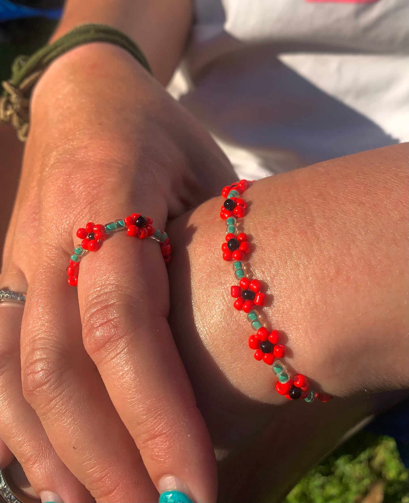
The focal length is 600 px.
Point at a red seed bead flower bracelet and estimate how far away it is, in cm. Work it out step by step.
Position in the image: (257, 299)
Endpoints: (221, 192), (291, 399)
Size in pixels = √((291 − 221)² + (399 − 192)²) = 219 px
True size ≈ 5.1 cm
Distance = focal length × true size ÷ size in pixels = 600 × 5.1 ÷ 219 = 14.0 cm
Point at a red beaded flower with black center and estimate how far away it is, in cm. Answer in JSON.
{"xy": [247, 295], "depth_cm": 14.0}
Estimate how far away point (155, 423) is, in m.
0.137
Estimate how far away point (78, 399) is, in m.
0.146
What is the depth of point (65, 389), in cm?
14.6
